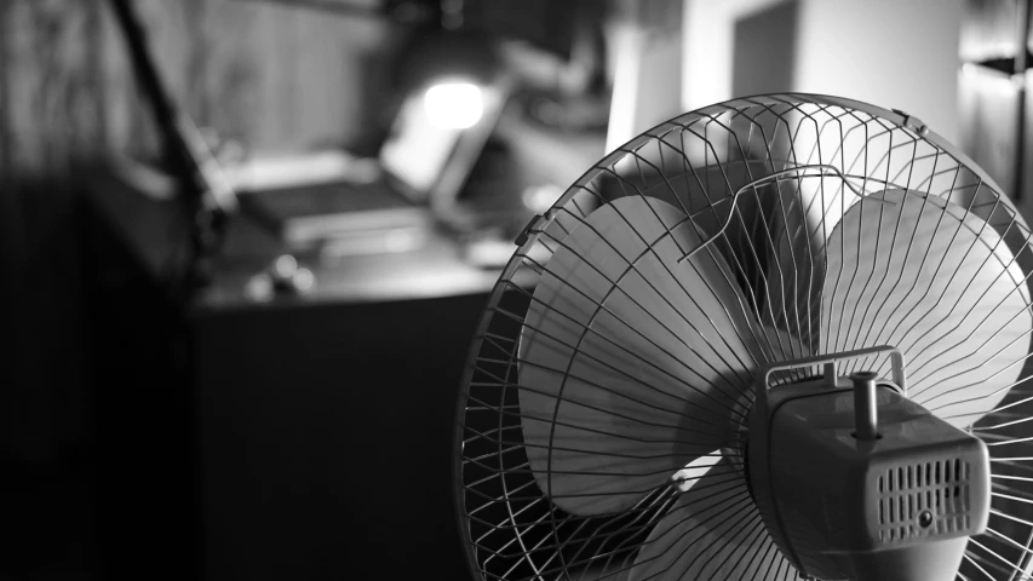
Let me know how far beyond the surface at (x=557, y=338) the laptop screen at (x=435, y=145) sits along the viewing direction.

Around 1.02m deeper.

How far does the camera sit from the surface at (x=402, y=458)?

About 1.64m from the camera.

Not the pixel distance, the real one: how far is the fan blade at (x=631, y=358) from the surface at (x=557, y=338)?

About 0.05m.

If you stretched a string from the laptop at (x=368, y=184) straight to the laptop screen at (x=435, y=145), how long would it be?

Somewhere around 0.10m.

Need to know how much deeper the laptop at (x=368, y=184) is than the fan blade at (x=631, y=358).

Estimated 1.02m.

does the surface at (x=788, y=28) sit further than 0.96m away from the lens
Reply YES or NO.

YES

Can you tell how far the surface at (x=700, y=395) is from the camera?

It's 1.13m away.

